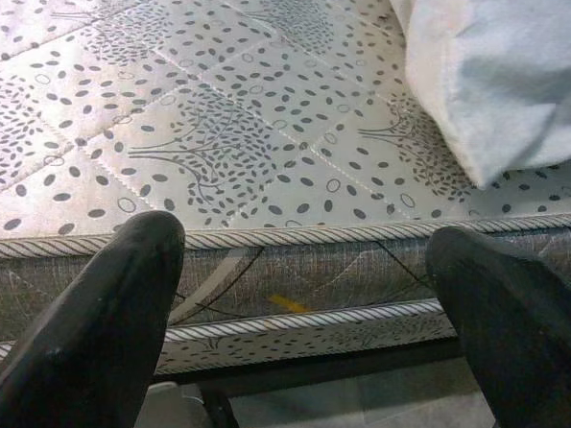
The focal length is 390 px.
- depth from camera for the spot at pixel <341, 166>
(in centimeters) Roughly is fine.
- The spot at pixel <341, 166> sits about 27 cm away.
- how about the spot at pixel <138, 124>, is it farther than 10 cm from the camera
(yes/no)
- Yes.
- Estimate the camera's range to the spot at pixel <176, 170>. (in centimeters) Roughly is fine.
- I'd say 24 cm.
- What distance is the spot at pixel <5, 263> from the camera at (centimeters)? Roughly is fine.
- It's about 20 cm away.
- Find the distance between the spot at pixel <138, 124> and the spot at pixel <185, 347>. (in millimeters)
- That's roughly 170 mm.
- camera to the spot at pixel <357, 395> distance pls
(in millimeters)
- The camera is 600 mm from the spot at pixel <357, 395>.
